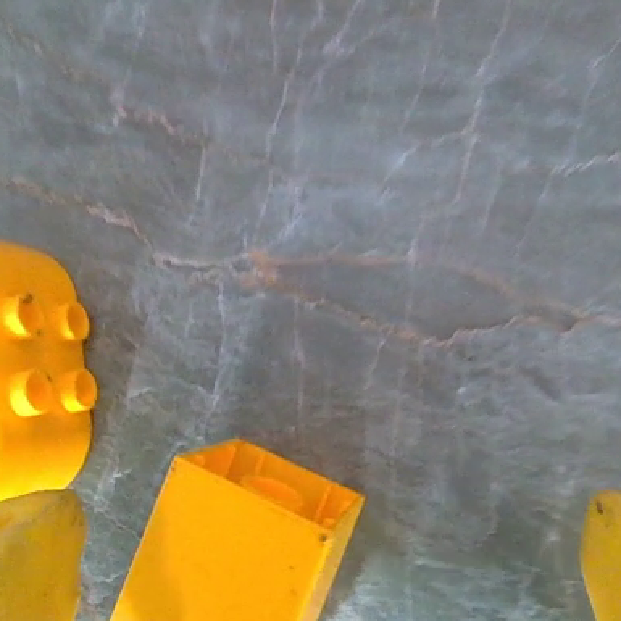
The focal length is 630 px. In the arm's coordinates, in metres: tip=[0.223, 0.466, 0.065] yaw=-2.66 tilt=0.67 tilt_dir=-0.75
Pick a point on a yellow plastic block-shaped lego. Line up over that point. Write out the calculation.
Yellow plastic block-shaped lego: at (234, 565)
Where the gripper would land: (385, 482)
Offset right in the image: about -0.020 m
Offset up in the image: about -0.010 m
Image right, in the arm's axes = (cos(yaw), sin(yaw)) = (cos(-2.66), sin(-2.66)) = (-0.886, -0.463)
Image up, in the arm's axes = (-sin(yaw), cos(yaw)) = (0.463, -0.886)
Move = offset right * image right + offset up * image up = -0.020 * (-0.886, -0.463) + (-0.010) * (0.463, -0.886) = (0.013, 0.018) m
Goal = tip + move = (0.223, 0.466) + (0.013, 0.018) = (0.236, 0.484) m
Distance to move = sqrt(0.013^2 + 0.018^2) = 0.022 m
Lined up before moving (within 0.02 m)? 0.022 >= 0.02, so no
